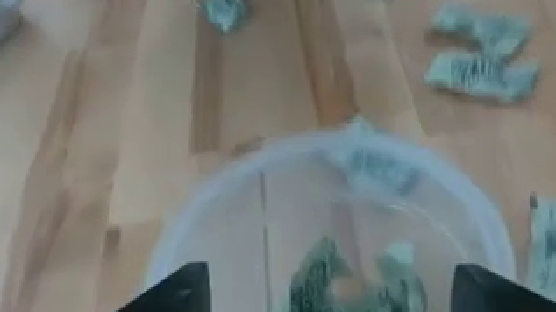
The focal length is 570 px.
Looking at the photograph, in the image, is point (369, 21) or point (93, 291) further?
point (369, 21)

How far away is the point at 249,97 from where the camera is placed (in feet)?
1.152

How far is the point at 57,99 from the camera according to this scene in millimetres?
393

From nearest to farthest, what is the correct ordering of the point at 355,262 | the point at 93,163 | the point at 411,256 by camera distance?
the point at 411,256, the point at 355,262, the point at 93,163

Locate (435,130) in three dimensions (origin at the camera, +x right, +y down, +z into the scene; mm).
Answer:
(83, -13, 302)

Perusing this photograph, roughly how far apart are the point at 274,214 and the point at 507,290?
121 millimetres

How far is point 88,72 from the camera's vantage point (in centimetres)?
40.5

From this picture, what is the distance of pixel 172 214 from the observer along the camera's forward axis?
0.300 metres

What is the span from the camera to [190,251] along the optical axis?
0.184m

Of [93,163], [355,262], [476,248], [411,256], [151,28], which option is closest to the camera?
[476,248]

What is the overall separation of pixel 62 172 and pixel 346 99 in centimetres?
17.4

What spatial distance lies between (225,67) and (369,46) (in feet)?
0.307

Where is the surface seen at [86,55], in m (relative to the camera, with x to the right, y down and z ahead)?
(-0.140, -0.073, 0.421)

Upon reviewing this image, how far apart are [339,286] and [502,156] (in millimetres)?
106

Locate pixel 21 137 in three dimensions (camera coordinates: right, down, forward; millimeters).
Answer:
(-167, -12, 372)

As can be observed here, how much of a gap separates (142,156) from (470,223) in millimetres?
218

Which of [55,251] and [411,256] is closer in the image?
[411,256]

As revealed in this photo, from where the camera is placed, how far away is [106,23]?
0.447 meters

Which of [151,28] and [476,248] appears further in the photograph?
[151,28]

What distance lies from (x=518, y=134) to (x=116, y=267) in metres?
0.214

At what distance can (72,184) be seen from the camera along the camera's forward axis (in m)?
0.331

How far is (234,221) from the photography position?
0.647 ft

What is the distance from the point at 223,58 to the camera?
38.4 cm
